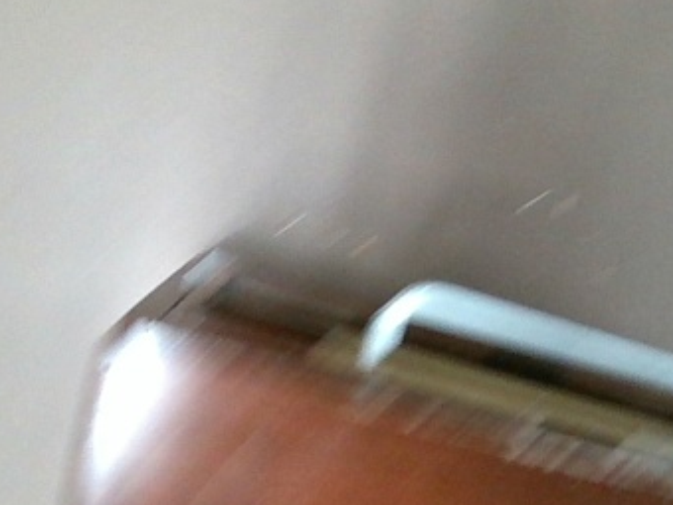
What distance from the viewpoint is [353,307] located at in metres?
0.461

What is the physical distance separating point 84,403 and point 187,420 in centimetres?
23.1

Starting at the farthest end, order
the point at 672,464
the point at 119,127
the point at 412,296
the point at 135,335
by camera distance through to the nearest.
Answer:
the point at 119,127 > the point at 412,296 > the point at 672,464 > the point at 135,335

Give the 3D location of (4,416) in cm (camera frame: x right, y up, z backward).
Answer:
(-19.6, -9.8, -45.6)

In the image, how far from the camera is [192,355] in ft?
0.835

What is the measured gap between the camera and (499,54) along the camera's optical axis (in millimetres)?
456

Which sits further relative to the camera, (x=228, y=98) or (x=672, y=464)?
(x=228, y=98)

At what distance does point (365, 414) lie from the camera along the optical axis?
257 millimetres

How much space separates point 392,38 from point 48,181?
0.689 feet

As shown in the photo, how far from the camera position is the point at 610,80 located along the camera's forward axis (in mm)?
461

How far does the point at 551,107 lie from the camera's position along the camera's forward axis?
46.1 centimetres

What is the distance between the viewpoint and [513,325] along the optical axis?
1.191ft

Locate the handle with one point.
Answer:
(547, 351)

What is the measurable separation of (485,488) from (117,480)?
0.413 feet

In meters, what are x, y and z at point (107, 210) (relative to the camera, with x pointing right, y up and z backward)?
(-0.129, 0.022, -0.450)

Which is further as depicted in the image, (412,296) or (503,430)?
(412,296)

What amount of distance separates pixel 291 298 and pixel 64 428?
15.8 cm

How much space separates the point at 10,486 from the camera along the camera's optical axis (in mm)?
459
